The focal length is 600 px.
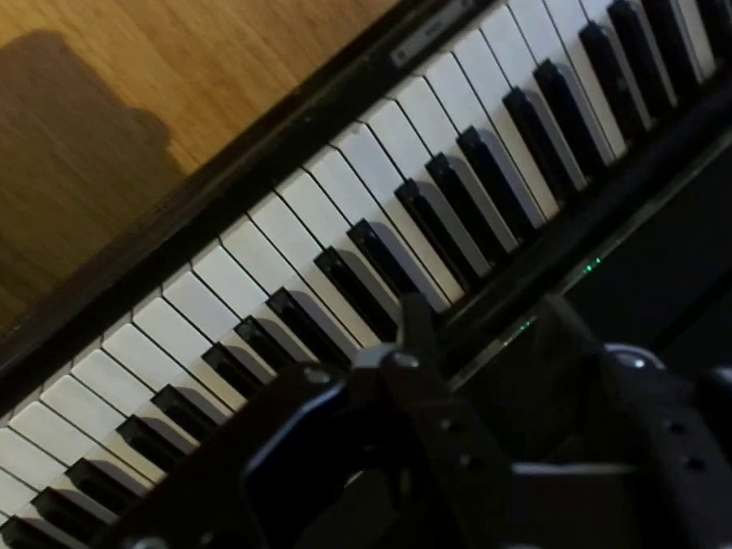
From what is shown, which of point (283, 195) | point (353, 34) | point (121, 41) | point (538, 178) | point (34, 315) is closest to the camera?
point (283, 195)

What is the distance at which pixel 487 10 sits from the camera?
382mm

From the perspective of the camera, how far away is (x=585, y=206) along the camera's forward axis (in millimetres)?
428

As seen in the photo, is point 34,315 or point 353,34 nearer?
point 34,315

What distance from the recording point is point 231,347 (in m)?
0.388

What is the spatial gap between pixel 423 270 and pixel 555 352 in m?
0.268

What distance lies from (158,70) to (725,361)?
94.0 cm

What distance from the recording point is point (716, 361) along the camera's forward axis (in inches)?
13.94

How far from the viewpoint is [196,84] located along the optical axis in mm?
1021

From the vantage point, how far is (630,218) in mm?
407

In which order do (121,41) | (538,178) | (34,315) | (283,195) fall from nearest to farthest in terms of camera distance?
(283,195), (34,315), (538,178), (121,41)

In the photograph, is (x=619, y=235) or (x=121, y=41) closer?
(x=619, y=235)

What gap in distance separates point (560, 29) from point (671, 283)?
18.1cm

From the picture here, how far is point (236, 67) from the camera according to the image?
103.3 cm

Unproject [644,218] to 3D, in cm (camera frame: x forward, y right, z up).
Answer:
(39.5, 18.6, 3.7)

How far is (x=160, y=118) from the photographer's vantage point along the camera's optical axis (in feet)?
3.347

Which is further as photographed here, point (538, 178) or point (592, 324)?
point (538, 178)

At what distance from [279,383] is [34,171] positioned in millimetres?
1032

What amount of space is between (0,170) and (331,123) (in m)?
0.819

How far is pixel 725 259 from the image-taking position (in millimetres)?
367

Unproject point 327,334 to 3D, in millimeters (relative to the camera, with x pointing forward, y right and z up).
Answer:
(408, -27, -41)

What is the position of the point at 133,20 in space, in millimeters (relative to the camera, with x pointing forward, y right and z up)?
(964, -374, 410)

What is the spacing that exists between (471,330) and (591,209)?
0.403ft
